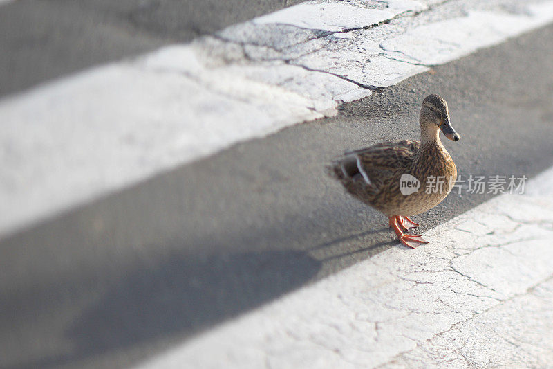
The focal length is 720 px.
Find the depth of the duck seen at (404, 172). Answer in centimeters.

About 106.1 cm.

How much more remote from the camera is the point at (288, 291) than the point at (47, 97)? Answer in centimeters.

by 14.7 cm

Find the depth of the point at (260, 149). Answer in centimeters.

Estimated at 92.3 cm.

